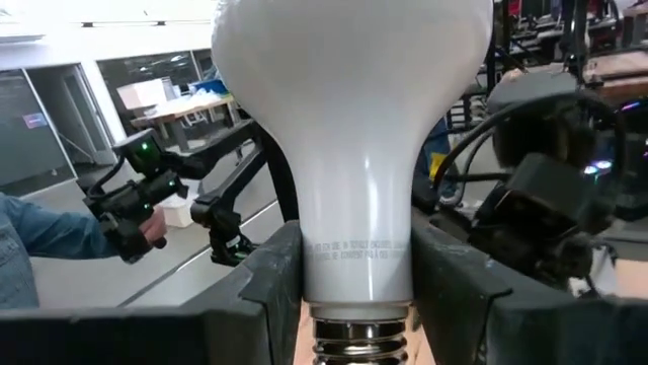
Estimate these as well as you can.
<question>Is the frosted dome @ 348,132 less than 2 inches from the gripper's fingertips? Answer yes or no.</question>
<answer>yes</answer>
